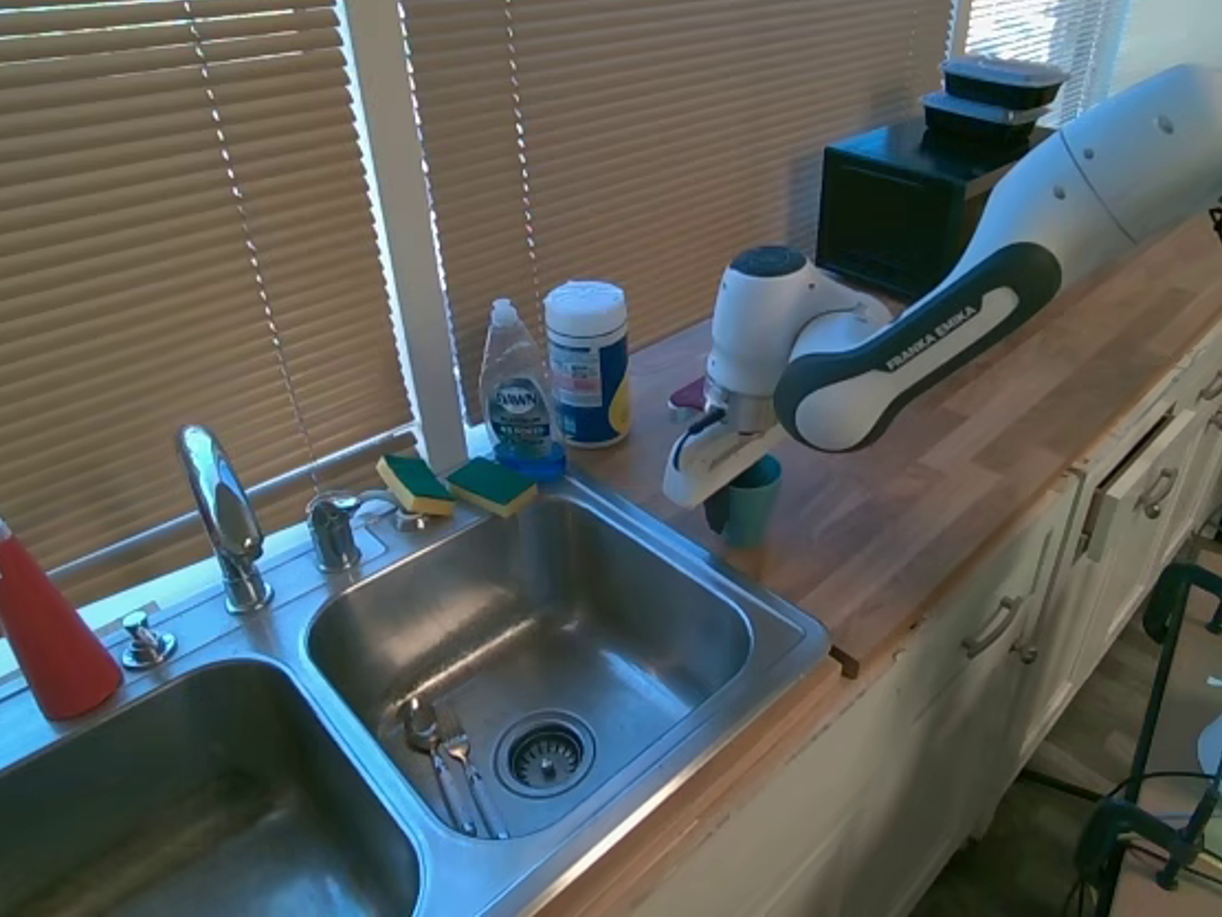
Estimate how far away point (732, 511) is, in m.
1.033
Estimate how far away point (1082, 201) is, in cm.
66.3
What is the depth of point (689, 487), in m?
0.885
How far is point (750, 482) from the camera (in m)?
1.005
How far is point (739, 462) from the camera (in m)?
0.941
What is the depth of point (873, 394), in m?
0.735
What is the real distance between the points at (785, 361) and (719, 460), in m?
0.129
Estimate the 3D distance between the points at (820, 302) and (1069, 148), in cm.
24.1
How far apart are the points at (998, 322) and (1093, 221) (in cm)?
9.9
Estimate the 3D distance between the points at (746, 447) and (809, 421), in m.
0.188
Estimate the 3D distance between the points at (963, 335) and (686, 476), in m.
0.308
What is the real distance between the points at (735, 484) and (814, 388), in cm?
29.2
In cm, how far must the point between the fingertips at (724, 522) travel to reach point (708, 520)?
2.8
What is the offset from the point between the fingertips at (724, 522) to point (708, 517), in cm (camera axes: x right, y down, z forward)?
-1.9, -0.8, -2.3
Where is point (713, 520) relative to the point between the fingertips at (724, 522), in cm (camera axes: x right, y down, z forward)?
-1.4, -0.7, -2.8
